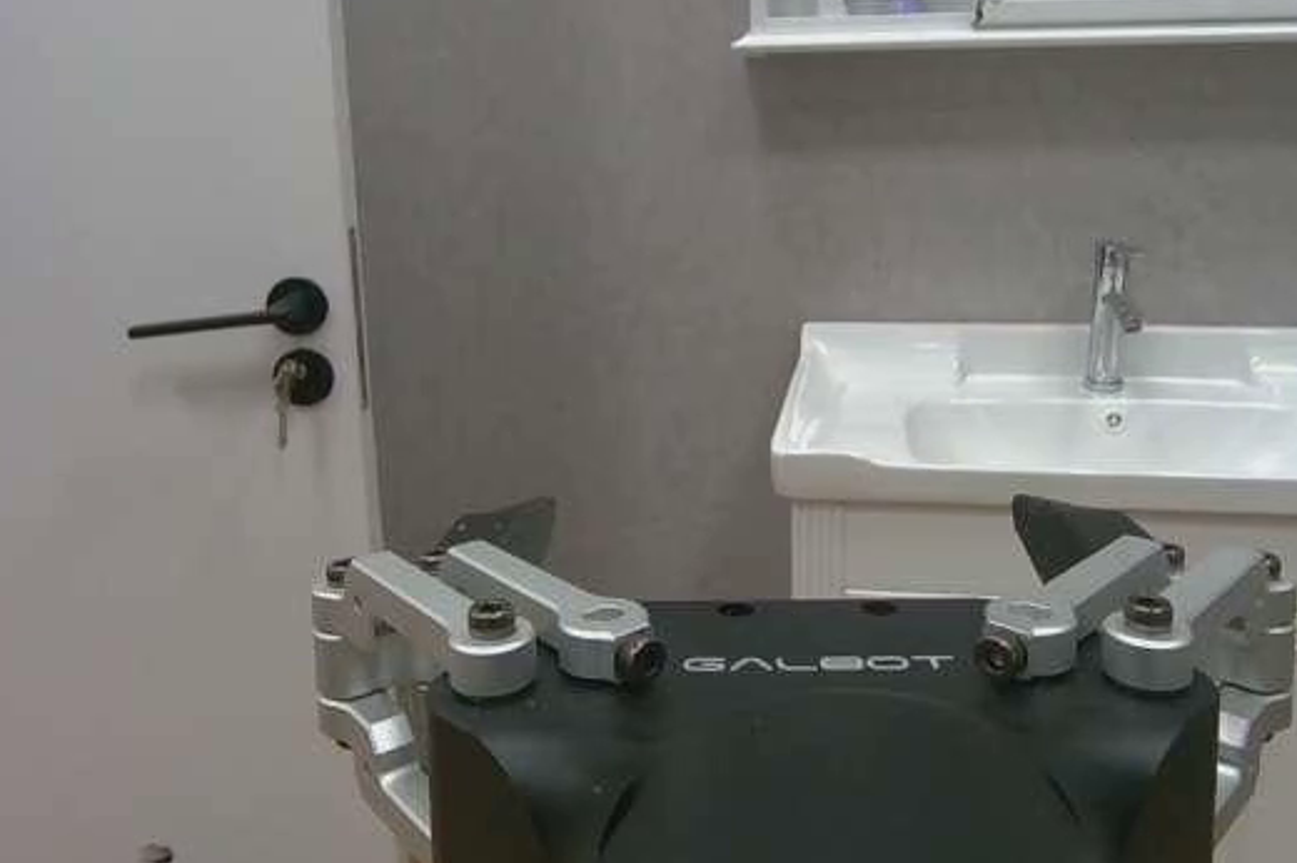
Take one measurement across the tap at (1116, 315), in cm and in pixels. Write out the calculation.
True size: about 19.8 cm
Opposite edges: (1110, 393), (1123, 242)
Size in the image = sqrt((1123 - 1110)^2 + (393 - 242)^2) = 152 px
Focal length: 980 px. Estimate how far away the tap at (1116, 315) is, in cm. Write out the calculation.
Distance from the camera = focal length * true size / size in the image = 980 * 19.8 / 152 = 127.7 cm
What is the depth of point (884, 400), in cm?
124.4
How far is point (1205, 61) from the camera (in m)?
1.254
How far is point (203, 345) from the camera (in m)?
0.868
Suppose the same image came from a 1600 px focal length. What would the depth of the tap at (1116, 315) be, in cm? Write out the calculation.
Distance from the camera = focal length * true size / size in the image = 1600 * 19.8 / 152 = 208.4 cm
